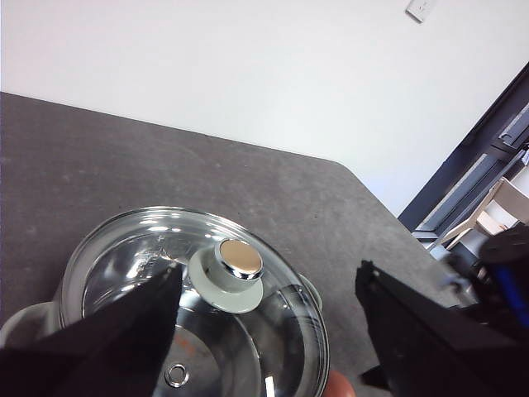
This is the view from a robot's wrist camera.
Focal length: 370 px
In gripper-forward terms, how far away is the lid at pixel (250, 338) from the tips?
Close to 240 millimeters.
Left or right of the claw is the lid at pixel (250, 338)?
Left, judging by the image.
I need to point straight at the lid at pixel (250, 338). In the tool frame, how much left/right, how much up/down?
You'd move 23 millimeters left and 235 millimeters down.
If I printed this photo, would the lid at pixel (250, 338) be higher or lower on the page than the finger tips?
The lid at pixel (250, 338) is lower in the photo.
